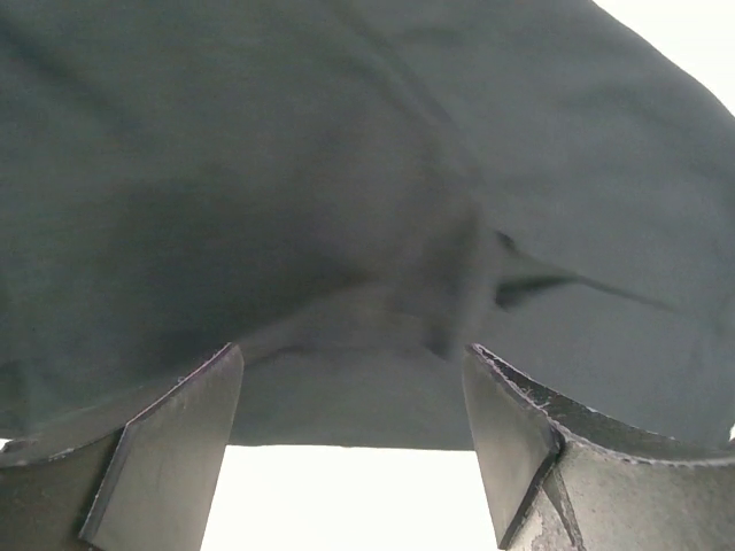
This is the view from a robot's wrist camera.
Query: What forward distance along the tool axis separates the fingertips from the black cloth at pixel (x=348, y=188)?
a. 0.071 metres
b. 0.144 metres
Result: a. 0.071 metres
